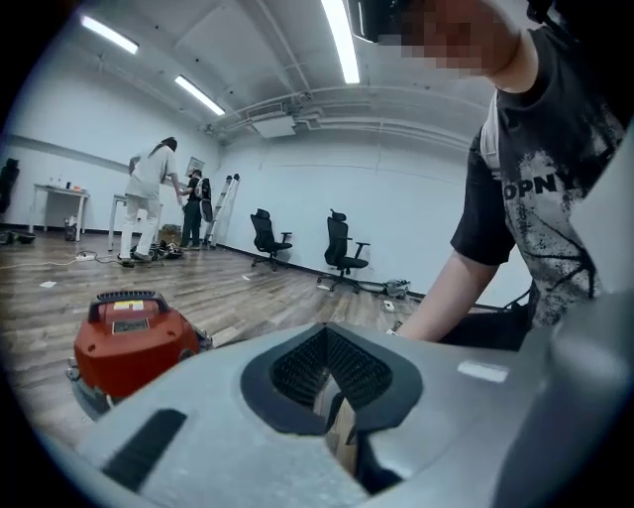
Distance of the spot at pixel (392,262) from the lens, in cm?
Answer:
238.3 cm
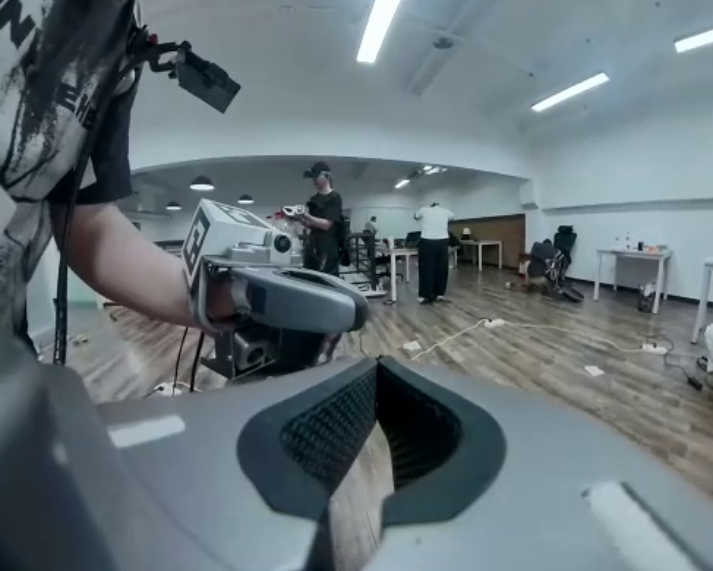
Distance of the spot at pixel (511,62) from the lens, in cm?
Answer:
165.7 cm
